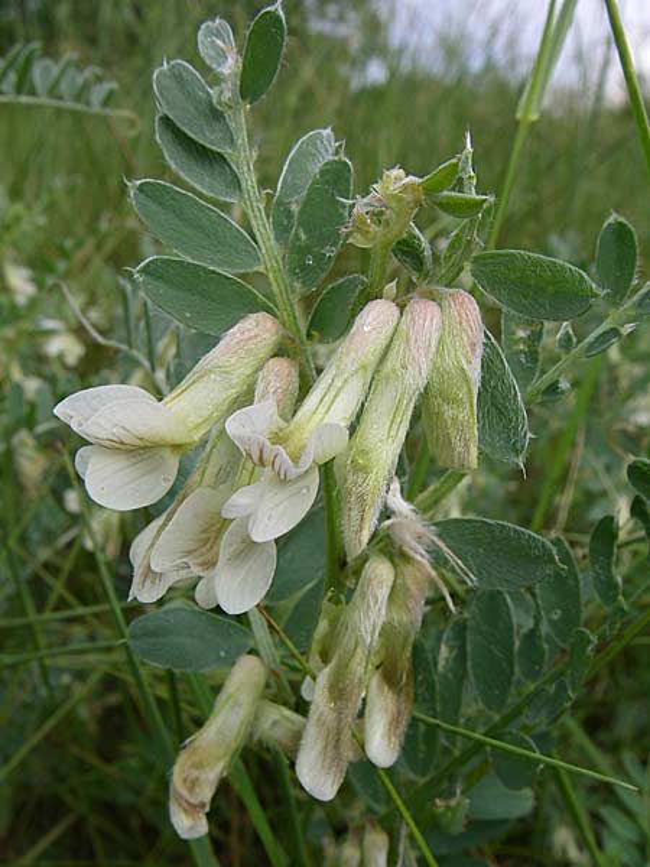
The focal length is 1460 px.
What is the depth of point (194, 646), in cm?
15.9
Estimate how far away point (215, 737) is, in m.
0.149
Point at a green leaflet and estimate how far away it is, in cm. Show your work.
Position in the image: (197, 294)
Edges: (136, 273), (269, 311)
Size in pixels = √((269 − 136)² + (311 − 273)²) = 138 px
Real size ≈ 1.4 cm
Depth = focal length × real size / size in pixels = 1460 × 1.4 / 138 = 14.8 cm
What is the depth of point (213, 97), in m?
0.151
